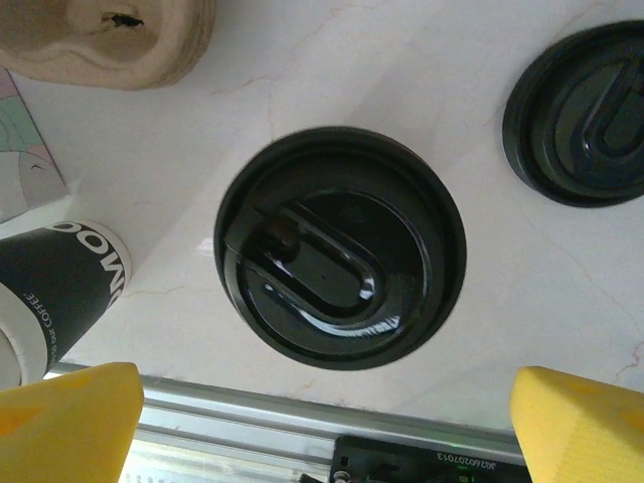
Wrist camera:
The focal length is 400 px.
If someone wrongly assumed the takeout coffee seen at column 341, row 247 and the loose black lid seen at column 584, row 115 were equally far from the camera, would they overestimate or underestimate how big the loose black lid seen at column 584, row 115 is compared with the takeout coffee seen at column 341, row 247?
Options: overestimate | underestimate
underestimate

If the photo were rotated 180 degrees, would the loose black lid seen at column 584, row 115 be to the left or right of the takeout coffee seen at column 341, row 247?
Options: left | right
left

